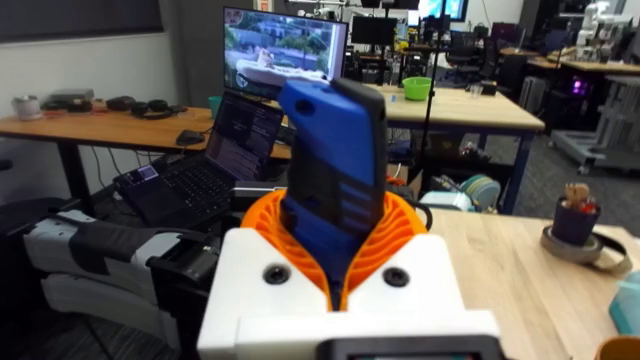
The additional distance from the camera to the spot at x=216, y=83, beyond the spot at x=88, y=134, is 1.43m.
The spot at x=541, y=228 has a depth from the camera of 0.84m.
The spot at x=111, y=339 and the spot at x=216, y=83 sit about 2.08m from each other.
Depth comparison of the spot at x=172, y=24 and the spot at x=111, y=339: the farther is the spot at x=172, y=24.
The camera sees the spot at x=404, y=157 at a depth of 2.80m.
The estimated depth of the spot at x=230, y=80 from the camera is 1.72m.
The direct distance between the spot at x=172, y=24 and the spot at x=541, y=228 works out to 3.15m.
